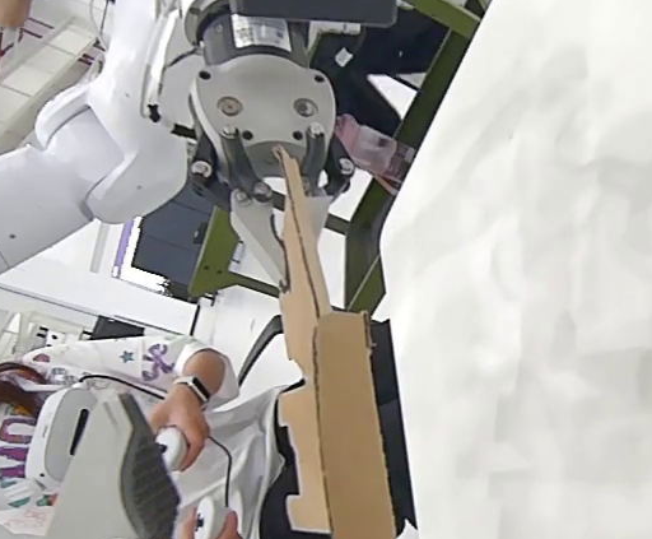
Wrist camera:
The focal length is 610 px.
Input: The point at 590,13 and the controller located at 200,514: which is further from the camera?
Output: The controller located at 200,514.
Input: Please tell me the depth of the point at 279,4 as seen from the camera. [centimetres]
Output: 26.5 cm.
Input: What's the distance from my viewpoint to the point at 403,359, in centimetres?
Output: 62.1 cm.
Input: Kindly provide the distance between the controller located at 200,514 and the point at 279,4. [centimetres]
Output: 81.8 cm.
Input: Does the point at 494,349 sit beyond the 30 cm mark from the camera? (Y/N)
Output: Y.
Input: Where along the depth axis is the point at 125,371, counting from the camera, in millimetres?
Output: 1023 mm.
